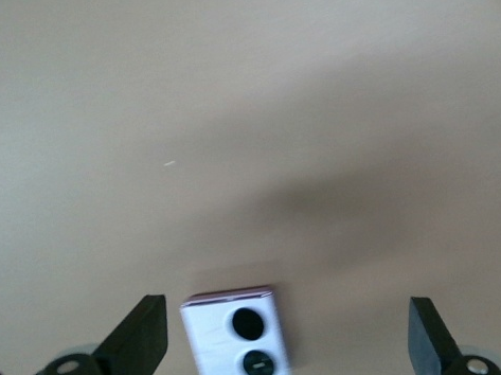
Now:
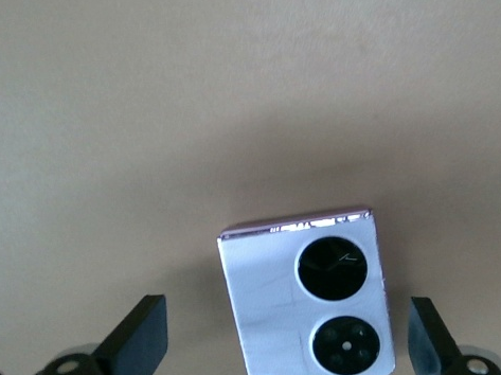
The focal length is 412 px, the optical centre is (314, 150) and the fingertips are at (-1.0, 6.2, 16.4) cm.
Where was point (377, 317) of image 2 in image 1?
[275, 350]
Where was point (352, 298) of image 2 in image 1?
[260, 339]
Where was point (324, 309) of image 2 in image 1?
[244, 346]
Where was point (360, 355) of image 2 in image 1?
[266, 370]
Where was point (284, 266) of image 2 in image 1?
[219, 322]
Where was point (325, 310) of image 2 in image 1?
[245, 346]
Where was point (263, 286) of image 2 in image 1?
[208, 333]
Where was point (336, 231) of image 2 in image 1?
[249, 304]
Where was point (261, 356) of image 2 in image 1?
[209, 370]
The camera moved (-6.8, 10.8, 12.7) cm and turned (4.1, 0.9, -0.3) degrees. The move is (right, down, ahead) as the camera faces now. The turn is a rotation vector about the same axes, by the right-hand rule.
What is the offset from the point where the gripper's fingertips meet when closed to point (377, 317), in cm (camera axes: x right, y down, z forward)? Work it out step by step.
Same point in image 1: (275, 350)
Lens distortion: small
With the camera's turn undone = (275, 350) rotated by (-4.1, -0.9, 0.3) degrees = (266, 388)
Disparity in x = 266 − 377 = -111 px
Pixels from centre = 266 − 314 = -48 px
Depth = (focal length × move right − pixels from centre × move ahead) / disparity = (412 × (-6.8) − (-48) × 12.7) / (-111) = (-2801.6 − (-609.6)) / (-111) = -2192 / (-111) = 19.7 cm
Right of the camera = (x − centre x) × depth / focal length = (377 − 314) × 19.7 / 412 = 3.0 cm
Down from the camera = (y − centre y) × depth / focal length = (317 − 150) × 19.7 / 412 = 8.0 cm
Offset = (right, down, depth) − fingertips = (3.0, 8.0, 19.7) − (-1.0, 6.2, 16.4) = (4.0, 1.8, 3.3) cm
Between the fingers? no
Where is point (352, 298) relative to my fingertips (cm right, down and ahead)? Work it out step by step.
Same point in image 1: (260, 339)
Lens distortion: small
With the camera's turn undone = (260, 339) rotated by (-4.1, -0.9, 0.3) degrees = (250, 376)
Disparity in x = 250 − 352 = -102 px
Pixels from centre = 250 − 314 = -64 px
Depth = (focal length × move right − pixels from centre × move ahead) / disparity = (412 × (-6.8) − (-64) × 12.7) / (-102) = (-2801.6 − (-812.8)) / (-102) = -1988.8 / (-102) = 19.5 cm
Right of the camera = (x − centre x) × depth / focal length = (352 − 314) × 19.5 / 412 = 1.8 cm
Down from the camera = (y − centre y) × depth / focal length = (298 − 150) × 19.5 / 412 = 7.0 cm
Offset = (right, down, depth) − fingertips = (1.8, 7.0, 19.5) − (-1.0, 6.2, 16.4) = (2.8, 0.8, 3.1) cm
Between the fingers? no
